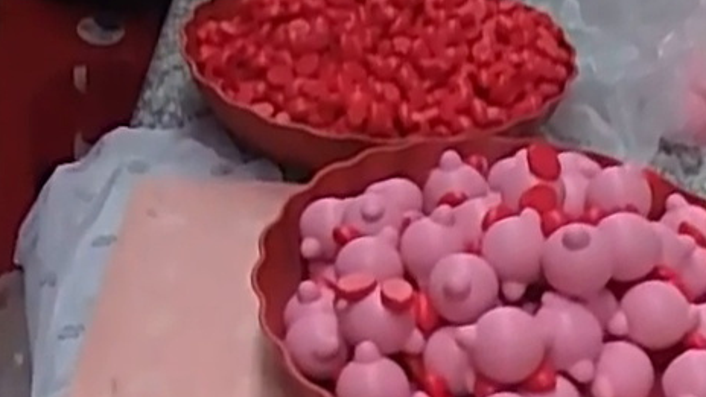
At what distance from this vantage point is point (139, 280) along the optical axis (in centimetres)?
53.5

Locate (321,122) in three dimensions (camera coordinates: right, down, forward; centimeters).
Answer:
(-1.7, -4.1, 59.3)

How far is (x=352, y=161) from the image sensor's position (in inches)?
22.37

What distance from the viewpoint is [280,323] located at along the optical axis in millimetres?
463

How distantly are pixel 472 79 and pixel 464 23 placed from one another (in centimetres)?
4.6

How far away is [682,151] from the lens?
0.672m

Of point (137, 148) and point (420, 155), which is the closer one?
point (420, 155)

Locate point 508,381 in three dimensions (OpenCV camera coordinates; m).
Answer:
(0.061, 0.071, 0.424)

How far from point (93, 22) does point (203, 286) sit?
0.950 m

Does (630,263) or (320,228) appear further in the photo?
(320,228)

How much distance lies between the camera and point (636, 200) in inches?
19.40

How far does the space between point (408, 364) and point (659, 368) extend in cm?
10.3

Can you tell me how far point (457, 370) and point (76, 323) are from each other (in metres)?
0.191

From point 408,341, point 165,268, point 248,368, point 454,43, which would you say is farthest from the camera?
point 454,43

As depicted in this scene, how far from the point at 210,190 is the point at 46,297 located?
0.372 ft

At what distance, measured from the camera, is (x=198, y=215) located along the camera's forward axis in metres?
0.584

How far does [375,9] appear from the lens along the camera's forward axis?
2.101 ft

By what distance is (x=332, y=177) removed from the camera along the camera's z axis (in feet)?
1.819

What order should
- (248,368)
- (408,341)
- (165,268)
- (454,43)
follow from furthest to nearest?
1. (454,43)
2. (165,268)
3. (248,368)
4. (408,341)

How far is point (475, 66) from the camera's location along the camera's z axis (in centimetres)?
62.2

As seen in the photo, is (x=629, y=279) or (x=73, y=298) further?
(x=73, y=298)

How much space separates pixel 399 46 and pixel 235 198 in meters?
0.126

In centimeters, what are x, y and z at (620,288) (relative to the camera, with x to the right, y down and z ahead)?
(11.1, 3.7, 45.5)
